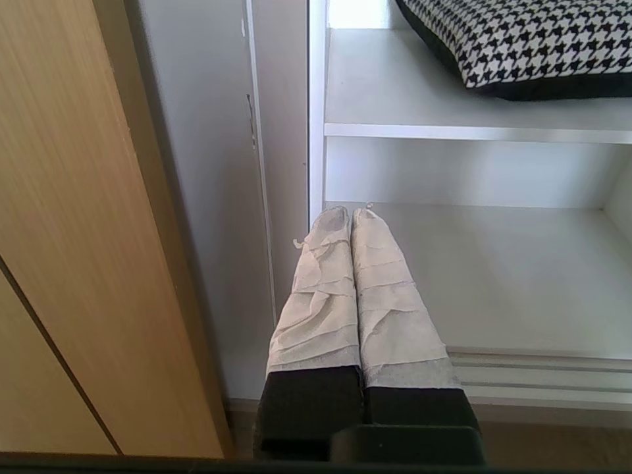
Q: Of the surface at [49, 311] and the surface at [605, 385], which is a longer way from the camera? Answer in a sentence.
A: Between the surface at [49, 311] and the surface at [605, 385], the more distant from the lens is the surface at [605, 385].
Q: How far away does the door track at [574, 375] sit from the point where this was shot? Answer in a sentence.
A: From the viewpoint of this photo, the door track at [574, 375] is 29.9 inches away.
Q: depth of the surface at [372, 183]
Answer in a sentence.
A: In camera coordinates, the surface at [372, 183] has a depth of 42.6 inches.
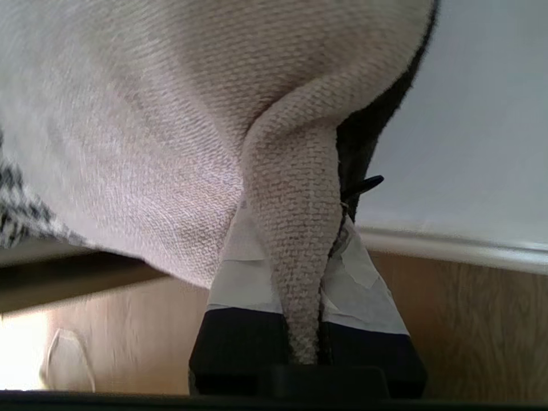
Q: Of the surface at [13, 275] and the surface at [128, 324], which is a longer way from the camera? Answer in a sentence.
A: Between the surface at [13, 275] and the surface at [128, 324], the more distant from the lens is the surface at [128, 324].
Q: How far away does the surface at [524, 310] sit from the point where this was shot? Answer in a sentence.
A: From the viewpoint of this photo, the surface at [524, 310] is 22.3 inches away.
Q: depth of the surface at [93, 363]
Answer in a sentence.
A: In camera coordinates, the surface at [93, 363] has a depth of 61.6 inches.
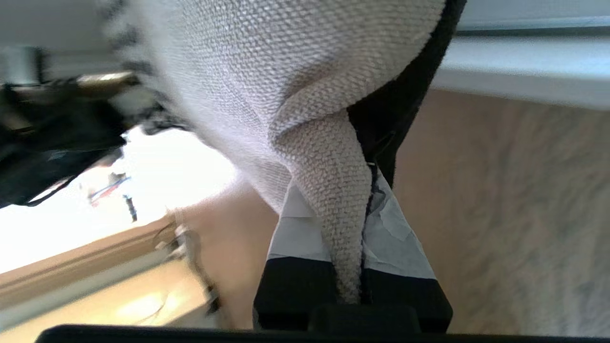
Q: Of the surface at [196, 311] and the surface at [503, 188], which is a longer way from the camera? Answer in a sentence.
A: Between the surface at [196, 311] and the surface at [503, 188], the more distant from the lens is the surface at [196, 311].
Q: How far away does the surface at [547, 217] sit from the point where this was shot? Answer in a sentence.
A: From the viewpoint of this photo, the surface at [547, 217] is 9.4 inches away.
Q: depth of the surface at [569, 237]
Answer in a sentence.
A: In camera coordinates, the surface at [569, 237] has a depth of 9.2 inches.
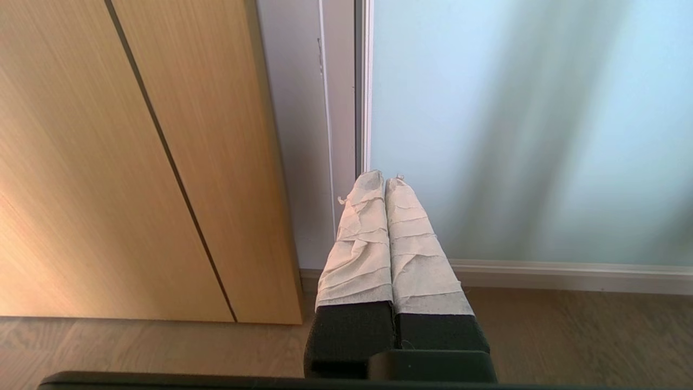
Q: How far away does the surface at [505, 282] sit from the point where this was shot? Answer in a sentence.
A: From the viewpoint of this photo, the surface at [505, 282] is 34.4 inches away.
Q: depth of the floor at [569, 336]
Answer in a sentence.
A: In camera coordinates, the floor at [569, 336] has a depth of 30.5 inches.
